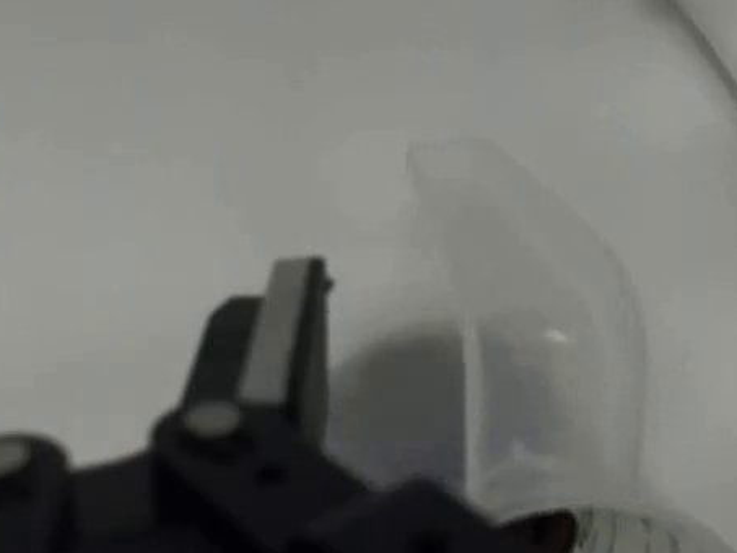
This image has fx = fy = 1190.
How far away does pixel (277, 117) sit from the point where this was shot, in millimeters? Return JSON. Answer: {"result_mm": 233}
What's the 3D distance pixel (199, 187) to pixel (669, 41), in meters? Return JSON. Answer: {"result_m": 0.101}
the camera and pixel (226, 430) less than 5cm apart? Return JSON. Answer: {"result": false}
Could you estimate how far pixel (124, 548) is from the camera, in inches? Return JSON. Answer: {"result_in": 4.5}
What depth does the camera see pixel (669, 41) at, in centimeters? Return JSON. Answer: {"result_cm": 24.3}
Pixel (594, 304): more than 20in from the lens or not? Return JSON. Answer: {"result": false}
